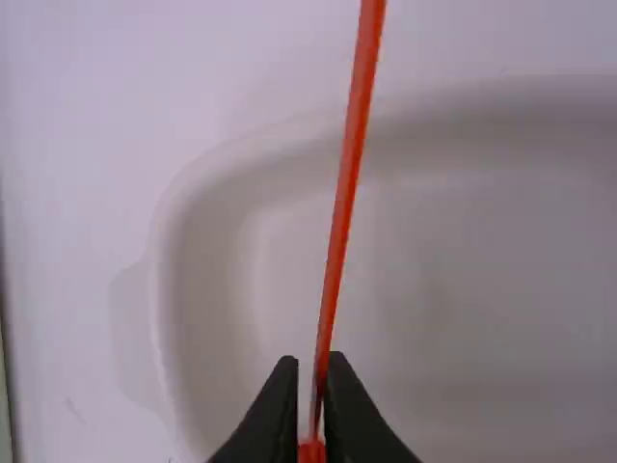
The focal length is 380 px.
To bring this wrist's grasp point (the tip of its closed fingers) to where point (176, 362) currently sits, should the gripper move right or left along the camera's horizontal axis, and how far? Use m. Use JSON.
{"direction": "left", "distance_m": 0.055}

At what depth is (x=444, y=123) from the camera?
0.416ft

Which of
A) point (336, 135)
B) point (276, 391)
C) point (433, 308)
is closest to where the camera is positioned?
point (276, 391)

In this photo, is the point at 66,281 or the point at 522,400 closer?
the point at 522,400

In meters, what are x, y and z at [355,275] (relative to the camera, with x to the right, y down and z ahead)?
(0.020, 0.017, 0.165)

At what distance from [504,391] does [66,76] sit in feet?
0.924

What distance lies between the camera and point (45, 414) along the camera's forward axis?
0.237 m

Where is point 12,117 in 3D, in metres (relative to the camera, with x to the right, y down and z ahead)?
(-0.191, -0.076, 0.240)

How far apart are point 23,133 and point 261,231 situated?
181 millimetres

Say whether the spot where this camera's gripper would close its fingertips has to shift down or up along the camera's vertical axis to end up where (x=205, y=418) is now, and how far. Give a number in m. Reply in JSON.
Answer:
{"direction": "down", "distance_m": 0.041}

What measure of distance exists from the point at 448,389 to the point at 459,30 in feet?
0.476

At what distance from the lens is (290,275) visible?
175 millimetres

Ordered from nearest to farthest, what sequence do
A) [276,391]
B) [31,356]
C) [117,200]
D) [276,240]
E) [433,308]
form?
[276,391]
[433,308]
[276,240]
[117,200]
[31,356]

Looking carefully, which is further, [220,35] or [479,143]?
[220,35]

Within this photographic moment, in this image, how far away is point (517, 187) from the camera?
14.2cm

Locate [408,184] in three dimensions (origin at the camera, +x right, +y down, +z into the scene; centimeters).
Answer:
(4.1, -2.1, 15.6)

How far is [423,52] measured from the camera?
0.510 ft

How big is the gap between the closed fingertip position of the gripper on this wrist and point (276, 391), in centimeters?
1.8

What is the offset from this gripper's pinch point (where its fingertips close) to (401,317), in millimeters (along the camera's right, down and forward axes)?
(38, 0, 64)

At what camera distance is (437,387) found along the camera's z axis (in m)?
0.155

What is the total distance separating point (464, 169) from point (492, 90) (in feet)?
0.124

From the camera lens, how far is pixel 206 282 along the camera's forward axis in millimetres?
168

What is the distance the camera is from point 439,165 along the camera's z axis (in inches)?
5.88

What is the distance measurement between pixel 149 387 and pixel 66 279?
0.085 metres

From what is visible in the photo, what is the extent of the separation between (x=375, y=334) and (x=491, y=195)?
0.242ft

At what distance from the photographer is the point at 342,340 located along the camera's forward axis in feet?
0.552

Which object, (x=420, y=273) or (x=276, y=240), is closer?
(x=420, y=273)
